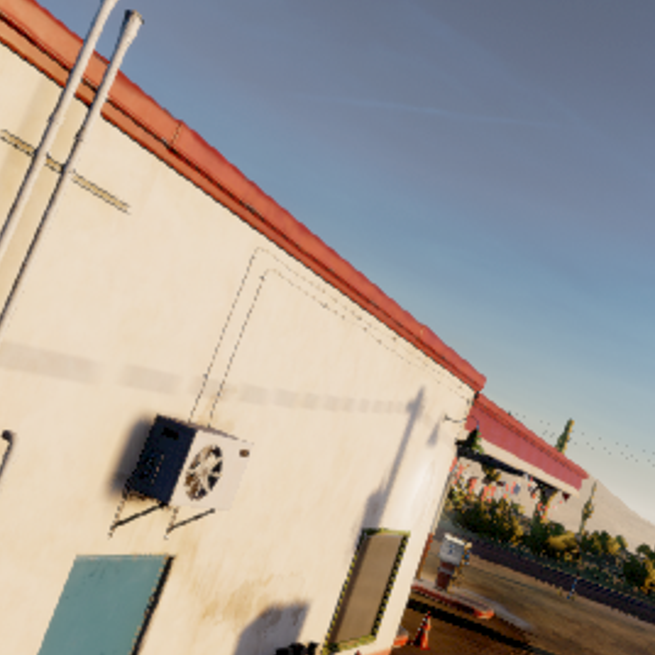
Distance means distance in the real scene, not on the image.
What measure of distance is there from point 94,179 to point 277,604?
201 inches

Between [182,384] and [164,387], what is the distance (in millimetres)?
183

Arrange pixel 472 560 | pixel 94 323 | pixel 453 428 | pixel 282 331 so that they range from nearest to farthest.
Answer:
pixel 94 323 → pixel 282 331 → pixel 453 428 → pixel 472 560

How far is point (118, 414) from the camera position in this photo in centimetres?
539

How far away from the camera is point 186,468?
548 centimetres

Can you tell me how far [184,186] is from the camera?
5.37 metres

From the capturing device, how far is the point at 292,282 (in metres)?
6.76

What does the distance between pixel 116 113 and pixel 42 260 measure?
0.95 meters

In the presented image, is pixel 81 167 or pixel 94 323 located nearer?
pixel 81 167

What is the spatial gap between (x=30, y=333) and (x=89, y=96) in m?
1.38

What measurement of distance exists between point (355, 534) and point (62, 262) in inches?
230

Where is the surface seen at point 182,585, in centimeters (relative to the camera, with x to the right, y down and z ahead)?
(-117, 212, 654)

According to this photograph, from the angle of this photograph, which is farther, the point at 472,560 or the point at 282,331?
the point at 472,560

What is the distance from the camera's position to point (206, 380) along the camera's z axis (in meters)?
6.09

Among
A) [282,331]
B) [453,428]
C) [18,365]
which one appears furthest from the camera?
[453,428]

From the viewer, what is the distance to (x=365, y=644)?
34.6ft

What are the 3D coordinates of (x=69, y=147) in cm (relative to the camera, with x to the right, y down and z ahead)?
(-143, -101, 450)

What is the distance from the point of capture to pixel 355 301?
306 inches

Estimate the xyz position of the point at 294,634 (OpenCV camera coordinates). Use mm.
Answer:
(-330, 3359, 8626)

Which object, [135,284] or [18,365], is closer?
[18,365]

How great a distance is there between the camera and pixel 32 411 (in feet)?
15.6

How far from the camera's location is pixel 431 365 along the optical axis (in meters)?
10.2

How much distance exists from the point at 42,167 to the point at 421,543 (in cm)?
885
